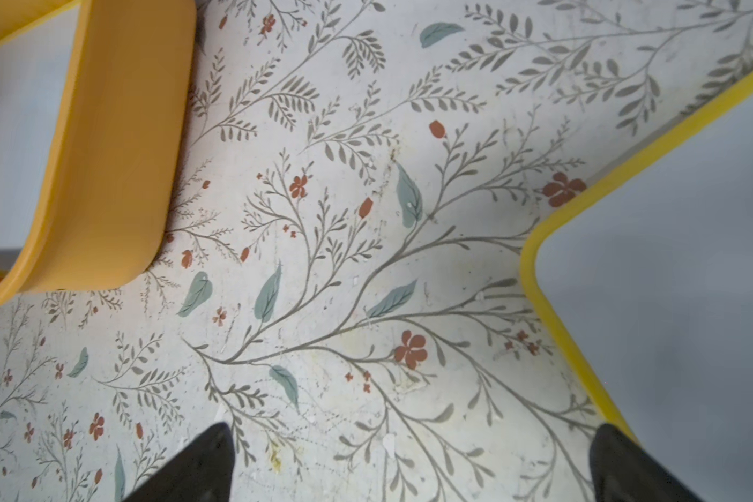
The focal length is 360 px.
**Question:** In gripper-forward terms, how far away is the whiteboard at 744,287 from the tips (mm)? Answer in JSON.
**Answer:** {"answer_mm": 37}

**Question:** Give me the side offset to the whiteboard at 744,287, measured from the fingertips. I need it in mm. Answer in JSON. Use signs: + is right.
**Answer:** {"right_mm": 107}

